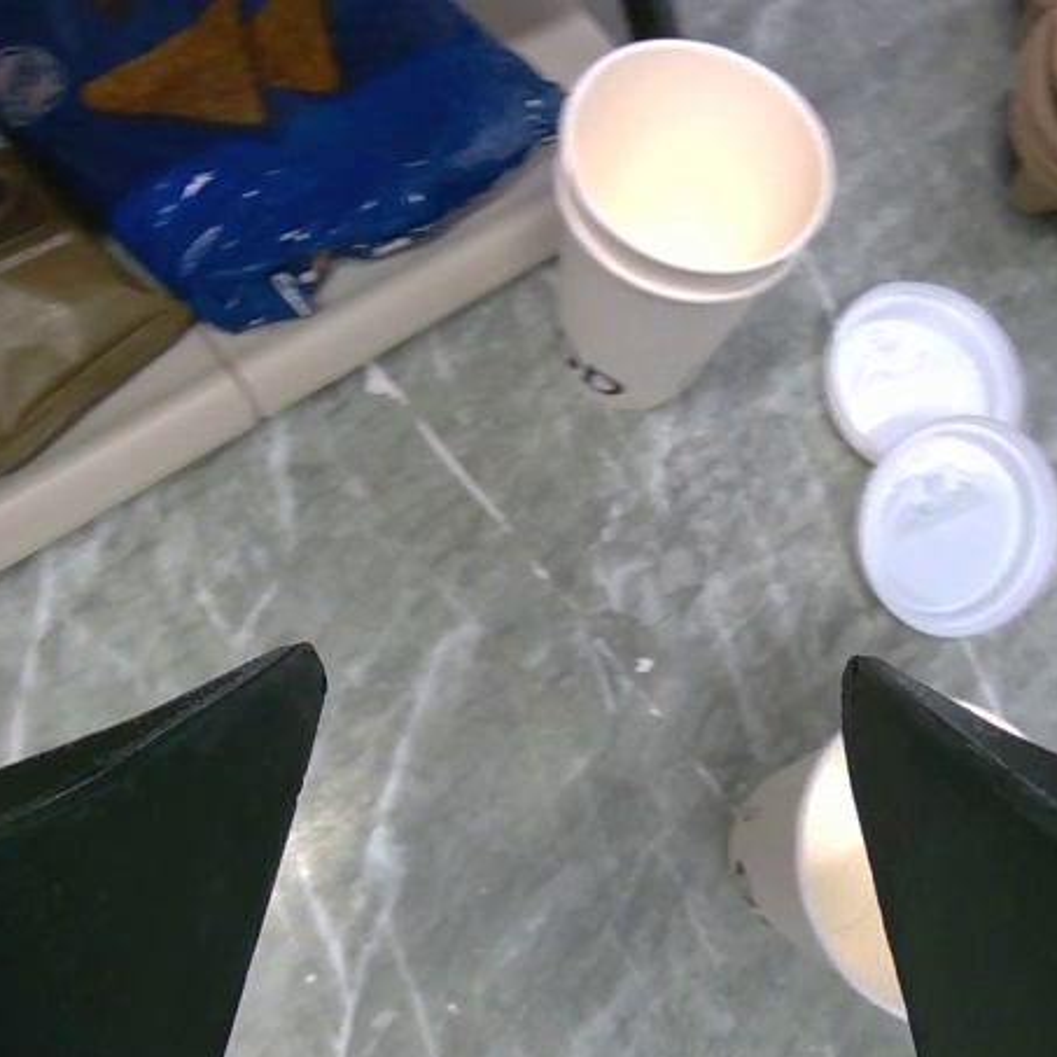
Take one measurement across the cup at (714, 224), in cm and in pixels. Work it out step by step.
Actual size ~ 8.1 cm
Opposite edges: (563, 224), (820, 224)
Apparent size = 820 - 563 = 257 px
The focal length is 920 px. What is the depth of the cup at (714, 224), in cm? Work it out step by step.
Distance from the camera = focal length * actual size / apparent size = 920 * 8.1 / 257 = 29.0 cm
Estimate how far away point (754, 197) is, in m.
0.31
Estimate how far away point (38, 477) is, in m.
0.32
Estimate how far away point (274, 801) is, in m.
0.13
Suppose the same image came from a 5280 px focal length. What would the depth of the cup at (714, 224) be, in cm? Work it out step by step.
Distance from the camera = focal length * actual size / apparent size = 5280 * 8.1 / 257 = 166.4 cm
